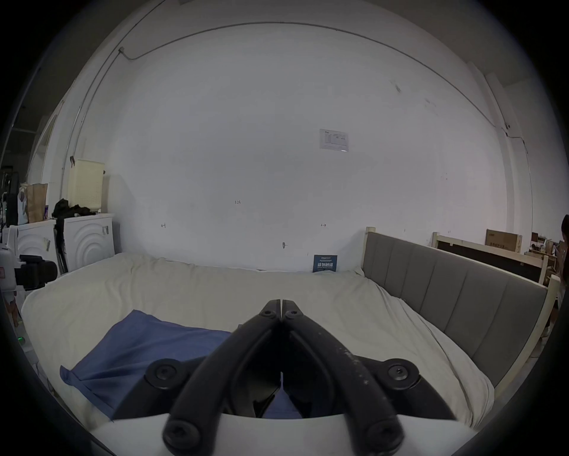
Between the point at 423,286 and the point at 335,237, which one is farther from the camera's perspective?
the point at 335,237

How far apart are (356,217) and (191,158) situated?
1334mm

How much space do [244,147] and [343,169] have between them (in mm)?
732

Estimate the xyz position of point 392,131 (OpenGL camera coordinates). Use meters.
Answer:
(0.933, 0.835, -1.100)

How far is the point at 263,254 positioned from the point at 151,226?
98.7 cm

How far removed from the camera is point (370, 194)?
45.58 inches

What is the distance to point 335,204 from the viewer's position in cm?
116.0

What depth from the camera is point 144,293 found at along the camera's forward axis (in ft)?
1.87

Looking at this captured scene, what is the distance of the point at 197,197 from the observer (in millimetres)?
1124

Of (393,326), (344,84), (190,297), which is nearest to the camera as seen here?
(393,326)

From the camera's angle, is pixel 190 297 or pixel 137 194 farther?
pixel 137 194

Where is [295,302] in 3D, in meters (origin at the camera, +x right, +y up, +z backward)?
(0.049, -0.332, -0.713)

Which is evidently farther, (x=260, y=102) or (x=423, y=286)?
(x=260, y=102)

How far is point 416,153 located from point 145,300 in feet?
7.04

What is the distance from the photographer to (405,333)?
411mm

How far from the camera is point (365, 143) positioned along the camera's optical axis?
1.11 m

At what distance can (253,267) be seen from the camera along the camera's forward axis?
118.2 centimetres

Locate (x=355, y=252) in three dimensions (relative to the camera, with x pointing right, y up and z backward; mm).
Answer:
(533, -181, -1196)

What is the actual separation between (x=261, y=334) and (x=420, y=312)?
2.434 feet

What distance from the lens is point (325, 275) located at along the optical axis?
1.06 m

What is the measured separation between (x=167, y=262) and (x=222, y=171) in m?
0.78

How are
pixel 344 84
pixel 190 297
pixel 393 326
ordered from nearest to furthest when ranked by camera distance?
1. pixel 393 326
2. pixel 190 297
3. pixel 344 84

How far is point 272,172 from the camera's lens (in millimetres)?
1124
